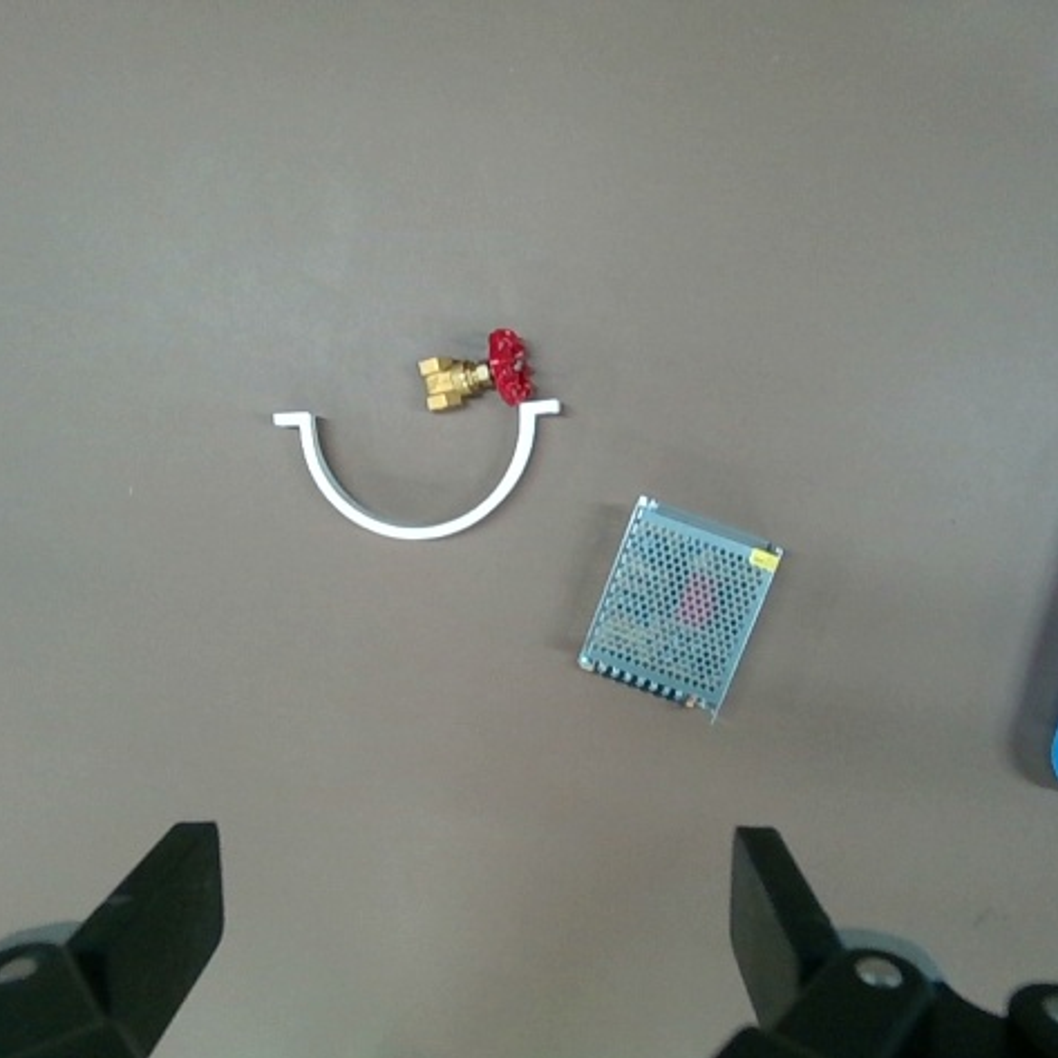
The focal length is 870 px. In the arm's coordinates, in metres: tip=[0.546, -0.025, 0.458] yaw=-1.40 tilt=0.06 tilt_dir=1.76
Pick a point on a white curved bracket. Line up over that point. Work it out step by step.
White curved bracket: pixel (540, 408)
Spot straight below the gripper: (555, 575)
Gap right in the image ≈ -0.007 m
Gap up in the image ≈ 0.117 m
Image right, in the arm's axes = (cos(yaw), sin(yaw)) = (cos(-1.40), sin(-1.40)) = (0.170, -0.985)
Image up, in the arm's axes = (-sin(yaw), cos(yaw)) = (0.985, 0.170)
Move = gap right × image right + gap up × image up = -0.007 × (0.170, -0.985) + 0.117 × (0.985, 0.170) = (0.114, 0.027) m
Goal = tip + move = (0.546, -0.025) + (0.114, 0.027) = (0.660, 0.002) m
Length of the move = √(0.114² + 0.027²) = 0.117 m
Lined up already (within 0.02 m)? 0.117 ≥ 0.02, so no
